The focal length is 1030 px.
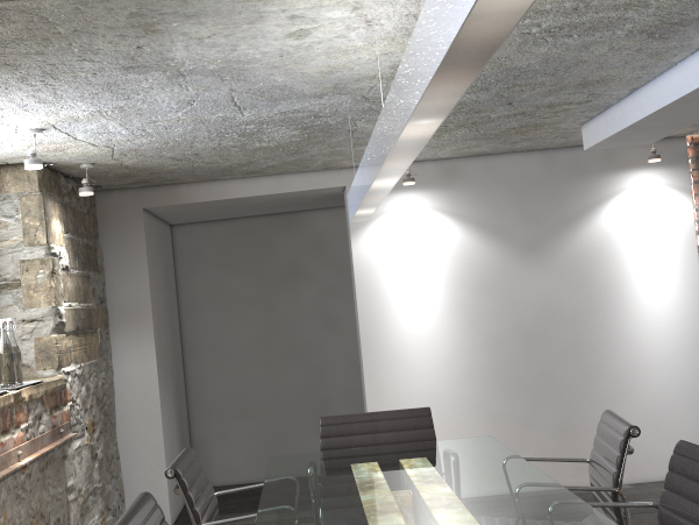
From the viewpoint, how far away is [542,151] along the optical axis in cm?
660

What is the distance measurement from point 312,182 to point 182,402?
6.81ft

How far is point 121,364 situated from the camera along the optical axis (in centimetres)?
643

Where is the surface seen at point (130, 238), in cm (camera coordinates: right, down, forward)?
(-138, -15, 646)

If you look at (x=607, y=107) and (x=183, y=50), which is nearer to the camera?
(x=183, y=50)

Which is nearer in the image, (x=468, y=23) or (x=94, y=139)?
(x=468, y=23)

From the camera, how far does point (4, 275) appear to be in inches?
200

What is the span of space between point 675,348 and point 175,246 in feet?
12.0

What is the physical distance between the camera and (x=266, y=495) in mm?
3325

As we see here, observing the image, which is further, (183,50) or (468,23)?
(183,50)

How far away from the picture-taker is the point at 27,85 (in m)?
3.51

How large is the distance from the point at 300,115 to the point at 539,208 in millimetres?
2470

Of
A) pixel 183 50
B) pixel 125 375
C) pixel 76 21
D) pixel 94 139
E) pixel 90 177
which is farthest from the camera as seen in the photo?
pixel 125 375

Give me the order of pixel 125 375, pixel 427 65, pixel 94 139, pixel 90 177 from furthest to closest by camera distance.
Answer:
pixel 125 375
pixel 90 177
pixel 94 139
pixel 427 65

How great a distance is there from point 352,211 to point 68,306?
2115 millimetres

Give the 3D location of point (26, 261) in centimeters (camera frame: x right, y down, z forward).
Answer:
(-162, -1, 509)

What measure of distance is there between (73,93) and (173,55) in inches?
23.2

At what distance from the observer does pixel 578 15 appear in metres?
3.34

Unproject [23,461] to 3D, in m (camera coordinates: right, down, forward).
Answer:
(-1.31, 0.80, 4.10)

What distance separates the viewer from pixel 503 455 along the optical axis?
3.70 meters

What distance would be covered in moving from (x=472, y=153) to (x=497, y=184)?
0.29 m

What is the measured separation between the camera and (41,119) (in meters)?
4.10

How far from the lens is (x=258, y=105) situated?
426 cm
